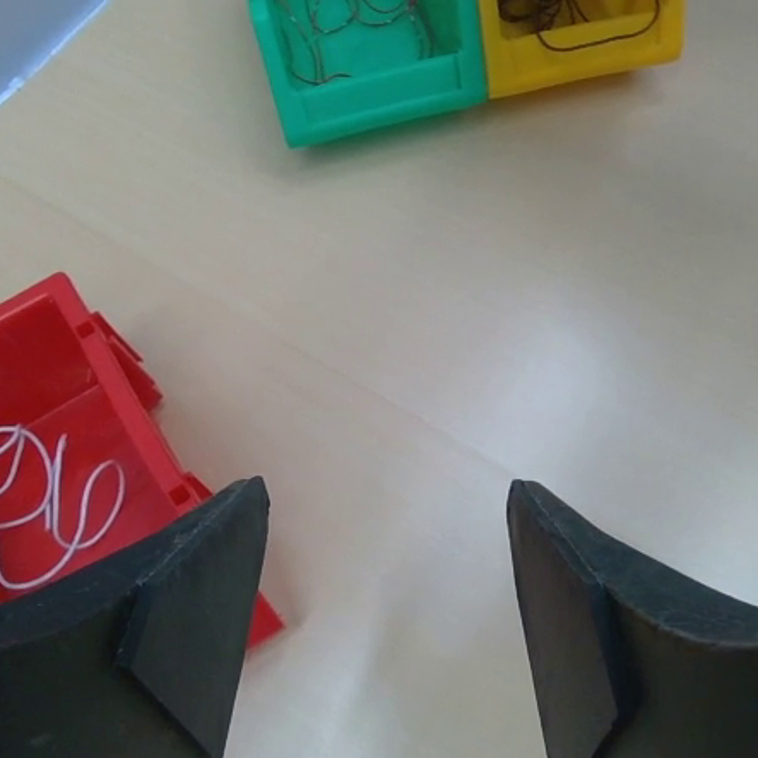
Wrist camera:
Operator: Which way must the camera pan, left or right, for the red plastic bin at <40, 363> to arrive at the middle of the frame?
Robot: left
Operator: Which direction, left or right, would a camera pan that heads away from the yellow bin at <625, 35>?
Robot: left
